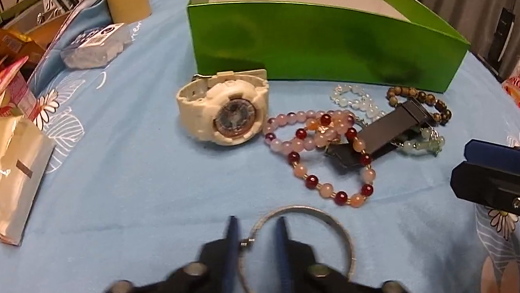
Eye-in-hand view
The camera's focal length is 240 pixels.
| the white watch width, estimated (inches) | 2.2 |
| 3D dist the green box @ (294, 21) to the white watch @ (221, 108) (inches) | 3.6 |
